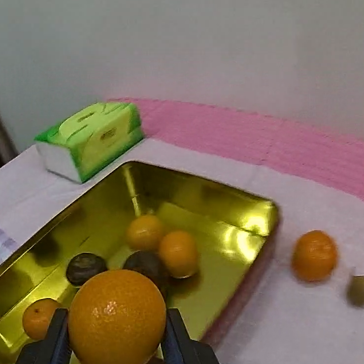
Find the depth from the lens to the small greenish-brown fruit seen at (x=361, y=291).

Approx. 20.0 centimetres

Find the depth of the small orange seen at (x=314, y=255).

Approx. 22.0 centimetres

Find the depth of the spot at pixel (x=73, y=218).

Approx. 27.8 centimetres

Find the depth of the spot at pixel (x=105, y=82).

Approx. 64.4 centimetres

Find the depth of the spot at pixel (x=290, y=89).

Approx. 43.7 centimetres

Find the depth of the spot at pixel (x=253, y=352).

Approx. 18.8 centimetres

